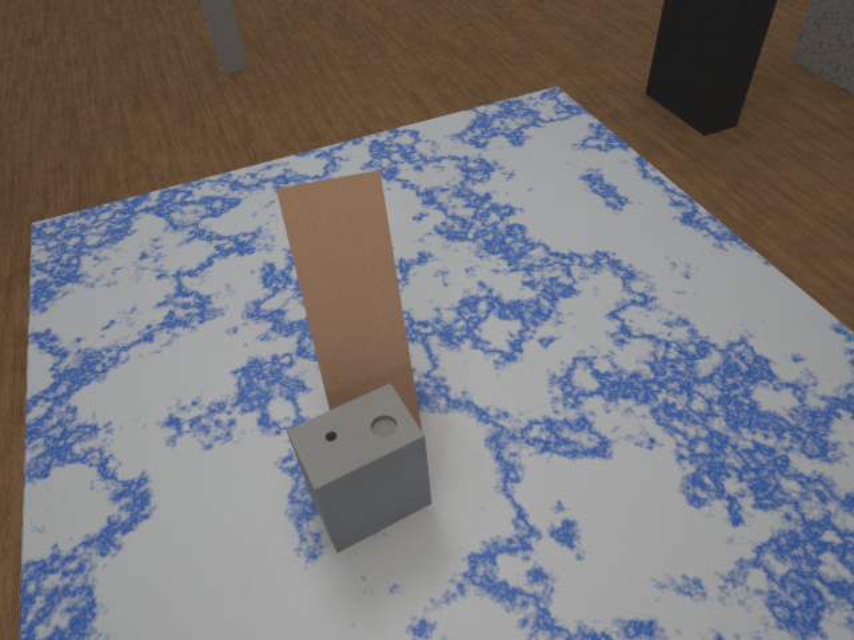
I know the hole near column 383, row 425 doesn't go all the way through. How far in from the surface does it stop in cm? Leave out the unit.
0.4
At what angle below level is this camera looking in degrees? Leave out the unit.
46
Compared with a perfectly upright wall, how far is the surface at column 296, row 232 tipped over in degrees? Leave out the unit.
18
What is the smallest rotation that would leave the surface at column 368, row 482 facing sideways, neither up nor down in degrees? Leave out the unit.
0
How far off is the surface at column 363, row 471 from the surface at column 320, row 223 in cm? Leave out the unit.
13.9
